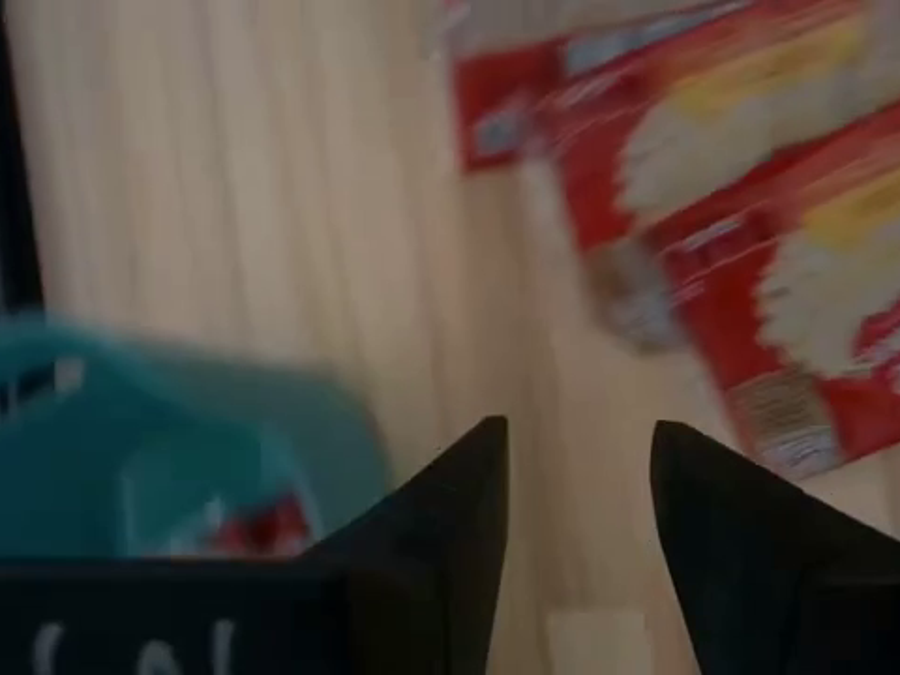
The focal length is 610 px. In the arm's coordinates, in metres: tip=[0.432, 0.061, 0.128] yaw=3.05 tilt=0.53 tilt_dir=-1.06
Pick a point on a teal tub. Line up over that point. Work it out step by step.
Teal tub: pixel (102, 450)
Spot straight below the gripper: (671, 418)
Offset right in the image ≈ -0.253 m
Offset up in the image ≈ -0.015 m
Image right, in the arm's axes = (cos(yaw), sin(yaw)) = (cos(3.05), sin(3.05)) = (-0.996, 0.091)
Image up, in the arm's axes = (-sin(yaw), cos(yaw)) = (-0.091, -0.996)
Move = offset right * image right + offset up * image up = -0.253 * (-0.996, 0.091) + (-0.015) * (-0.091, -0.996) = (0.253, -0.008) m
New position = tip + move = (0.432, 0.061) + (0.253, -0.008) = (0.685, 0.053) m
Distance to move = sqrt(0.253^2 + (-0.008)^2) = 0.253 m
Lined up before moving (within 0.02 m)? 0.253 >= 0.02, so no
